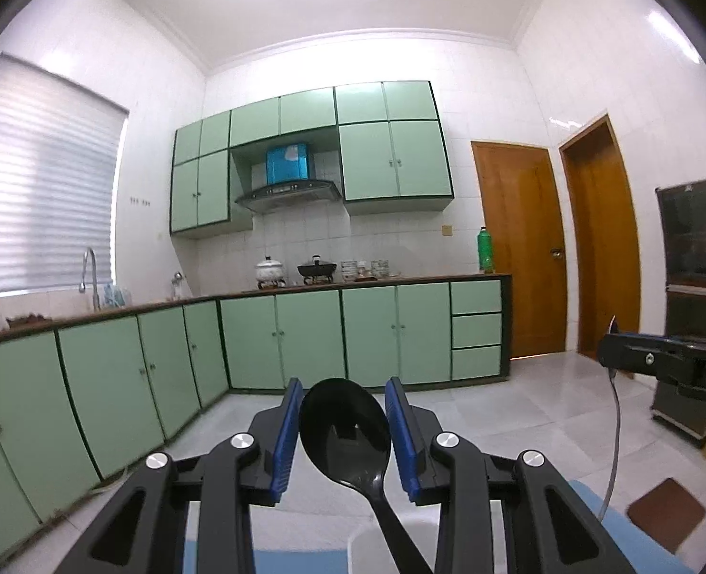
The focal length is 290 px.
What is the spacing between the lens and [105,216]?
1438 millimetres

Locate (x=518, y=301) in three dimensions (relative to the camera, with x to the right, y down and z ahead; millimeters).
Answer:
(1487, 103, 2327)

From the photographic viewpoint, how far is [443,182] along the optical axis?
192.6 cm

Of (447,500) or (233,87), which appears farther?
(233,87)

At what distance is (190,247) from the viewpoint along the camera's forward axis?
2470mm

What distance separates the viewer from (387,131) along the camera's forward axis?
6.378 ft

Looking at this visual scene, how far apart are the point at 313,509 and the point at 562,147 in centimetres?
330.0

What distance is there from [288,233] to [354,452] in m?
2.518

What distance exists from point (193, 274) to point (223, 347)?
91.5 centimetres

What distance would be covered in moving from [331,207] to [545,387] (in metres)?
2.202

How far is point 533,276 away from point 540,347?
682 mm

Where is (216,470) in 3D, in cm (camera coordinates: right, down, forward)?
(-3.5, 4.7, 5.9)

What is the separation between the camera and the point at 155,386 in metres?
1.200

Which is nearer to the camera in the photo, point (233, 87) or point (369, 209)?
point (369, 209)

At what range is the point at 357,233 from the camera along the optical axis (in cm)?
243.6

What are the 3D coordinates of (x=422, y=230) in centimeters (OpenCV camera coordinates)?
(58.2, -47.5, 238.4)

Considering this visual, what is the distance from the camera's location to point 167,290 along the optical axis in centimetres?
209.3

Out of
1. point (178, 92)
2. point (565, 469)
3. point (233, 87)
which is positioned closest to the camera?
point (565, 469)

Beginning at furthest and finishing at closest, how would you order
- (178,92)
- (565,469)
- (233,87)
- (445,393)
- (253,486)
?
(233,87) → (178,92) → (445,393) → (565,469) → (253,486)

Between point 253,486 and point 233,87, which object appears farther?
point 233,87

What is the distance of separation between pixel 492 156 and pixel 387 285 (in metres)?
1.649

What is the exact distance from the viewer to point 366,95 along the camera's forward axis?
1.944 metres

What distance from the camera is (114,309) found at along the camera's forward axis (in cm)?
103.9
